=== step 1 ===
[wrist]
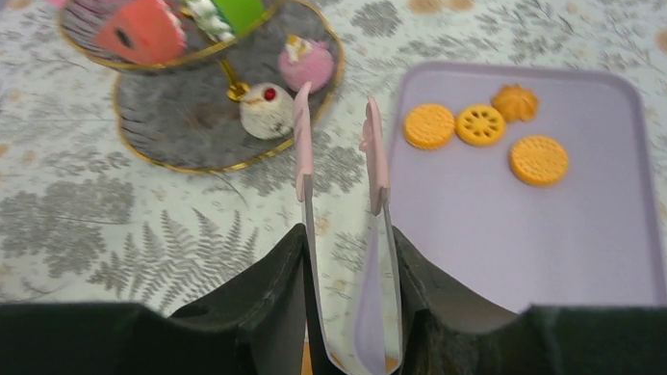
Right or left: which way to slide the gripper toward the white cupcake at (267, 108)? left
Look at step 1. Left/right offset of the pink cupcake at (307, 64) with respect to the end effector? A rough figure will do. left 40 mm
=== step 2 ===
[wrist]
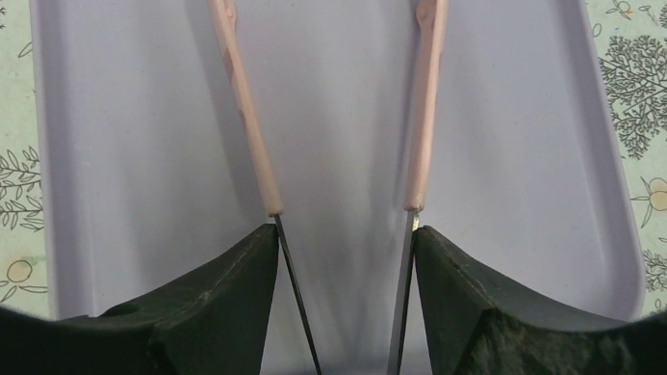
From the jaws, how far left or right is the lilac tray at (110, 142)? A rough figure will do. left 91 mm
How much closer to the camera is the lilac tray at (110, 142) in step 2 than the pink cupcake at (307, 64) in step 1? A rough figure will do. 247 mm
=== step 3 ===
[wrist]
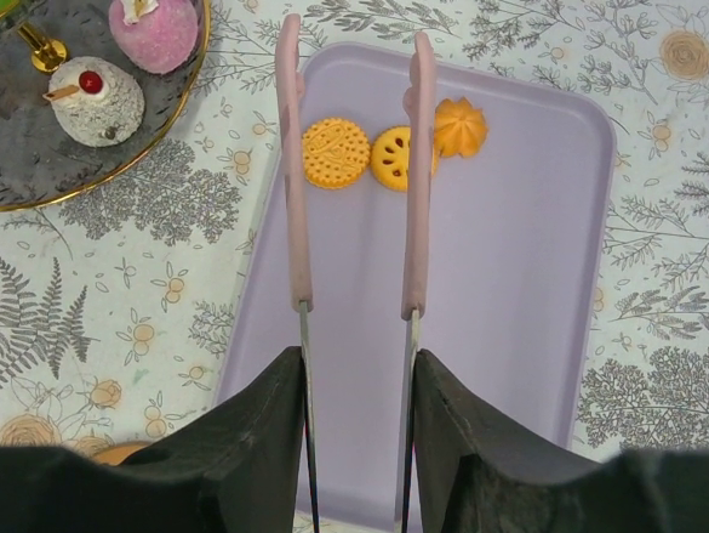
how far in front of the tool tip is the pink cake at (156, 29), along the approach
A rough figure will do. ~251 mm
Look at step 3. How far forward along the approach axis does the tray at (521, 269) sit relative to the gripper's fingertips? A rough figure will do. ~158 mm
